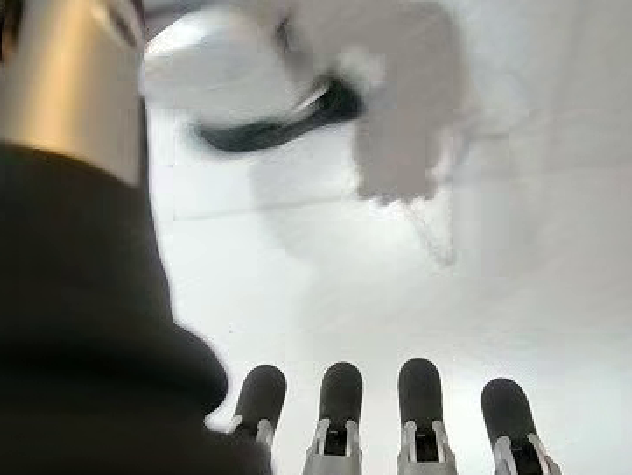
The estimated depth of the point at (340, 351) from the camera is 595 millimeters.
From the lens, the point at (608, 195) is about 529 millimeters away.
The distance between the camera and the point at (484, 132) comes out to 547 millimeters.
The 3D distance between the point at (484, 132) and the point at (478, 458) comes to 370 millimeters.
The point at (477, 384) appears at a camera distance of 570 millimeters.
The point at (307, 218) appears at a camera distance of 588 millimeters.
